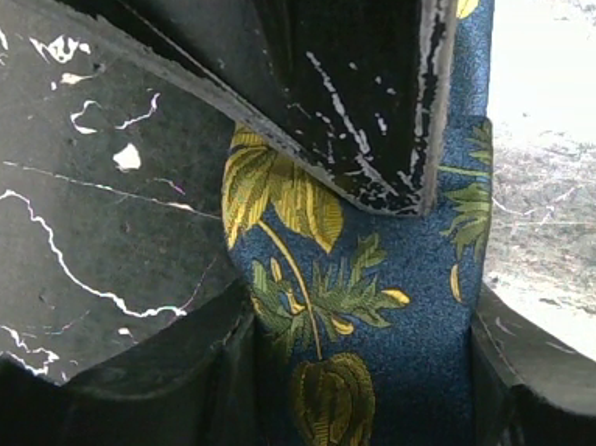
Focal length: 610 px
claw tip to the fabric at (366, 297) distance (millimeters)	47
